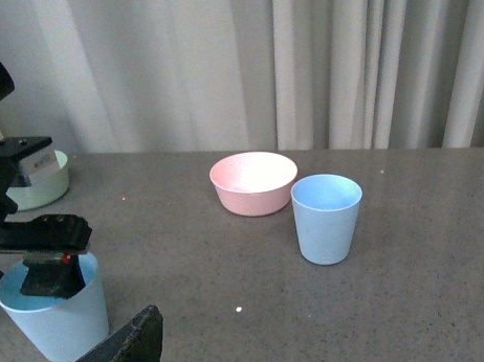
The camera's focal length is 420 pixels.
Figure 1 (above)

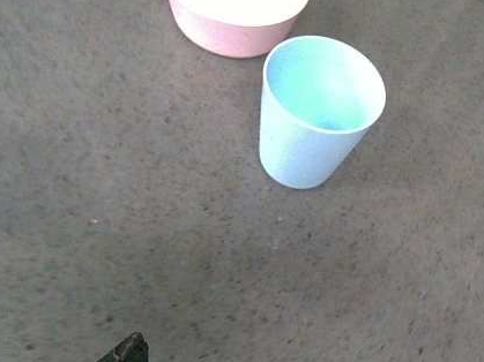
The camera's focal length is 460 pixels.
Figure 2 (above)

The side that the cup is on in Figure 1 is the right.
